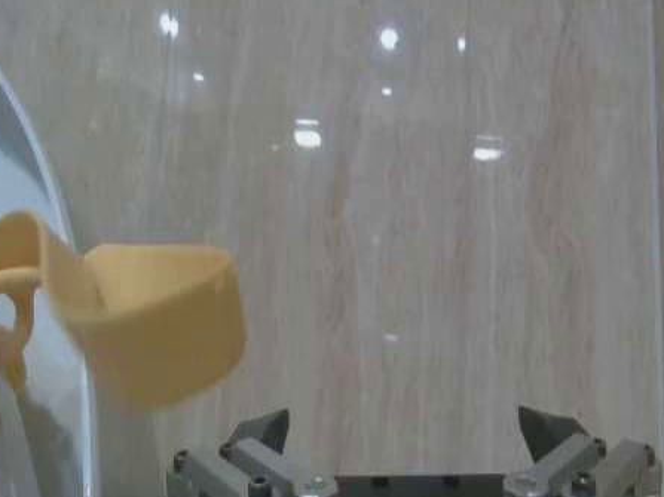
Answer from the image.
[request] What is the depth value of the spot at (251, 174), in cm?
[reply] 55.0 centimetres
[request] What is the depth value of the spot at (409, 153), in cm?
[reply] 53.3 centimetres
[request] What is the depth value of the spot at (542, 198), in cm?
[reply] 50.8 centimetres
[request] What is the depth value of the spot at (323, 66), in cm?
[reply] 56.1 centimetres
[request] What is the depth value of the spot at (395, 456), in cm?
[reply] 47.3 centimetres
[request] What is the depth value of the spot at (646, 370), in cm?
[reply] 46.2 centimetres
